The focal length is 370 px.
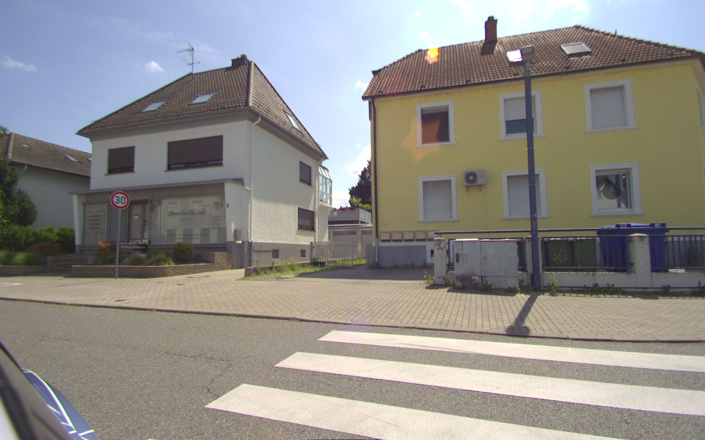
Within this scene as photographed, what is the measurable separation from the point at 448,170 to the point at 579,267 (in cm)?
701

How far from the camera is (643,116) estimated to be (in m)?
13.0

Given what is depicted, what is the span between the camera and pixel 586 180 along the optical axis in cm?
1335

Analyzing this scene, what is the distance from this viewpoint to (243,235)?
1724cm

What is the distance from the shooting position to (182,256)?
14.5 meters

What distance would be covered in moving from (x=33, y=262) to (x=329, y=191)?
17900 mm

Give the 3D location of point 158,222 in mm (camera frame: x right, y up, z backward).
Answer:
(-9342, -177, -18142)

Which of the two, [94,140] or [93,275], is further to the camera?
[94,140]

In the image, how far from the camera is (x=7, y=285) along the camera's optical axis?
11.5 m

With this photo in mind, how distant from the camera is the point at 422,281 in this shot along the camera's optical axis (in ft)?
32.0

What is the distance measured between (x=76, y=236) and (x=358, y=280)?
17169mm

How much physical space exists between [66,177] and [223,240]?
17.1 metres

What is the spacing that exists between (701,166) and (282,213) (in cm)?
1786

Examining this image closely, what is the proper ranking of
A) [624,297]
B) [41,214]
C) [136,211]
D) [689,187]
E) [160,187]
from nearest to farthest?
[624,297] → [689,187] → [160,187] → [136,211] → [41,214]

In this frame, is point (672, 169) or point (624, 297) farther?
point (672, 169)

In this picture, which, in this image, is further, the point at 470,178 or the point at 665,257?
the point at 470,178

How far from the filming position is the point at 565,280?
8.36 m

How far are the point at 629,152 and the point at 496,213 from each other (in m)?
4.90

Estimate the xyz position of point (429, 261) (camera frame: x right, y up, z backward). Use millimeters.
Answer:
(3300, -1678, -14625)

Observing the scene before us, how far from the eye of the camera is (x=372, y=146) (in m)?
15.7

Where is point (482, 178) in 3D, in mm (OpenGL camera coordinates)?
(5130, 1479, -13899)

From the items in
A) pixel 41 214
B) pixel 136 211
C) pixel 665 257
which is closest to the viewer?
pixel 665 257

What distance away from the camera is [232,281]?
35.0 feet
